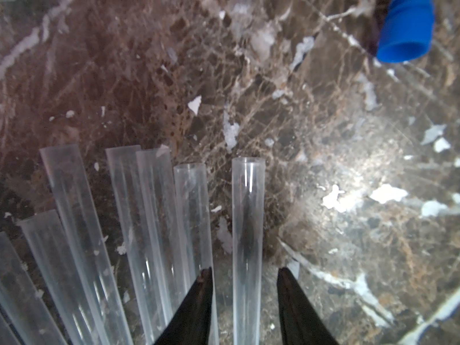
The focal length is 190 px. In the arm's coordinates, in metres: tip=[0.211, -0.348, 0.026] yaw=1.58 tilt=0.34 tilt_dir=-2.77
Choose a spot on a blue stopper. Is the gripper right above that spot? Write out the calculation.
Blue stopper: at (406, 32)
Spot straight below the gripper: (245, 262)
Error right in the image ≈ 0.059 m
Error up in the image ≈ 0.096 m
Image right, in the arm's axes = (cos(yaw), sin(yaw)) = (cos(1.58), sin(1.58)) = (-0.009, 1.000)
Image up, in the arm's axes = (-sin(yaw), cos(yaw)) = (-1.000, -0.009)
Move = error right * image right + error up * image up = 0.059 * (-0.009, 1.000) + 0.096 * (-1.000, -0.009) = (-0.097, 0.058) m
Goal = tip + move = (0.211, -0.348) + (-0.097, 0.058) = (0.114, -0.290) m
Distance to move = sqrt((-0.097)^2 + 0.058^2) = 0.113 m
Lined up (within 0.02 m)? 0.113 >= 0.02, so no
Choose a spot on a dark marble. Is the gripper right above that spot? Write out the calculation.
Dark marble: at (121, 63)
Spot straight below the gripper: (245, 262)
Error right in the image ≈ -0.061 m
Error up in the image ≈ 0.098 m
Image right, in the arm's axes = (cos(yaw), sin(yaw)) = (cos(1.58), sin(1.58)) = (-0.009, 1.000)
Image up, in the arm's axes = (-sin(yaw), cos(yaw)) = (-1.000, -0.009)
Move = error right * image right + error up * image up = -0.061 * (-0.009, 1.000) + 0.098 * (-1.000, -0.009) = (-0.097, -0.062) m
Goal = tip + move = (0.211, -0.348) + (-0.097, -0.062) = (0.114, -0.410) m
Distance to move = sqrt((-0.097)^2 + (-0.062)^2) = 0.115 m
Lined up (within 0.02 m)? 0.115 >= 0.02, so no
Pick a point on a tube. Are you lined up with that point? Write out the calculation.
Tube: at (247, 167)
Spot straight below the gripper: (245, 262)
Error right in the image ≈ 0.001 m
Error up in the image ≈ 0.050 m
Image right, in the arm's axes = (cos(yaw), sin(yaw)) = (cos(1.58), sin(1.58)) = (-0.009, 1.000)
Image up, in the arm's axes = (-sin(yaw), cos(yaw)) = (-1.000, -0.009)
Move = error right * image right + error up * image up = 0.001 * (-0.009, 1.000) + 0.050 * (-1.000, -0.009) = (-0.050, 0.001) m
Goal = tip + move = (0.211, -0.348) + (-0.050, 0.001) = (0.161, -0.347) m
Distance to move = sqrt((-0.050)^2 + 0.001^2) = 0.050 m
Lined up (within 0.02 m)? 0.050 >= 0.02, so no
